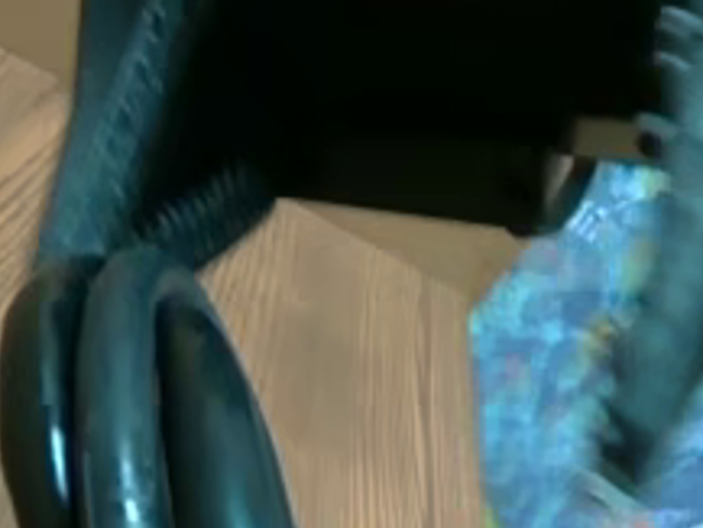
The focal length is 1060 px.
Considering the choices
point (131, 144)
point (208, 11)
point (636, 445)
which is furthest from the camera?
point (208, 11)

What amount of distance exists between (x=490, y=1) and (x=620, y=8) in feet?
0.065

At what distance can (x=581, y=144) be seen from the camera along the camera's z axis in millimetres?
185

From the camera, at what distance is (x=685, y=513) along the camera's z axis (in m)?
1.161

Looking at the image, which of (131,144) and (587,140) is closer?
(131,144)

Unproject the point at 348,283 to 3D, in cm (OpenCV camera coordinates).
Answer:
(-0.5, 1.8, 91.8)

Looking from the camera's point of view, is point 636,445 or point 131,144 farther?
point 131,144

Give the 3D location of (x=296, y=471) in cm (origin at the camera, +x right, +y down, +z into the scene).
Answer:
(-3.7, 13.7, 68.5)

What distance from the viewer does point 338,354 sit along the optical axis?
821 mm

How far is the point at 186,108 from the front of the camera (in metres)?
0.170

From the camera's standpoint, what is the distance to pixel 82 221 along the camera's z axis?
0.457 feet

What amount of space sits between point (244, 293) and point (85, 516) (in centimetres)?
75.1

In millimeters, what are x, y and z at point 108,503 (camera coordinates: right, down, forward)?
(-16, 16, 68)

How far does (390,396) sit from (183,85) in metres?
0.665

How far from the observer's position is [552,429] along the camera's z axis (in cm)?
112.3

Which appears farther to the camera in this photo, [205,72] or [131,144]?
[205,72]

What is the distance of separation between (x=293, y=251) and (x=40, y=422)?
0.837 meters

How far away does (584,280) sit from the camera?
40.58 inches

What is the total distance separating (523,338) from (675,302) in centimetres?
95.8

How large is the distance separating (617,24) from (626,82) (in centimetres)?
1.0

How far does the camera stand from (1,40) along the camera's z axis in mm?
912

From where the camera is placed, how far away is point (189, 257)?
0.560 ft

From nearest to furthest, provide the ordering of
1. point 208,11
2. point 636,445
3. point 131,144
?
1. point 636,445
2. point 131,144
3. point 208,11
